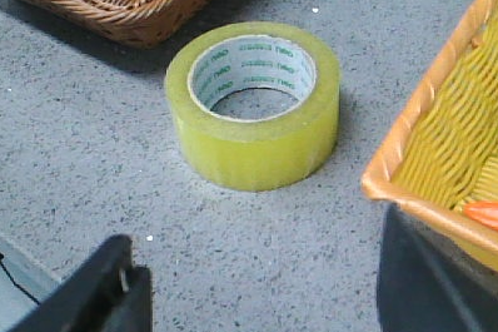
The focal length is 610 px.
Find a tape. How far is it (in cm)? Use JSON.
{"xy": [269, 152], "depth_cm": 35.9}
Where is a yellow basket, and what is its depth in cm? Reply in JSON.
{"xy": [453, 150], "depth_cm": 35.1}
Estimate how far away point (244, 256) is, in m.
0.352
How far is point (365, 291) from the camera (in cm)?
33.1
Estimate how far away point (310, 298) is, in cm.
33.1
